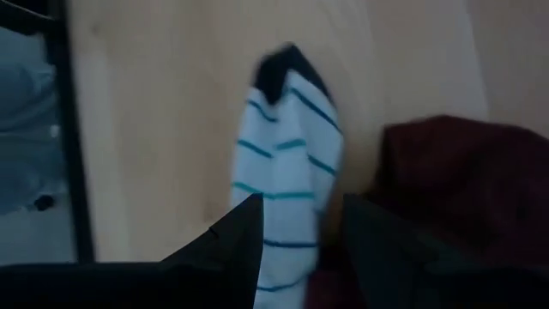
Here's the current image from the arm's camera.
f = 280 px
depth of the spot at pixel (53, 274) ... 1.4 inches.
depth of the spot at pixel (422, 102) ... 5.3 inches.
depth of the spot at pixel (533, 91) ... 4.8 inches.
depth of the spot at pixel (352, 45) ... 5.7 inches.
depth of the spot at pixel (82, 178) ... 7.8 inches.
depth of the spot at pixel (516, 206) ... 4.4 inches.
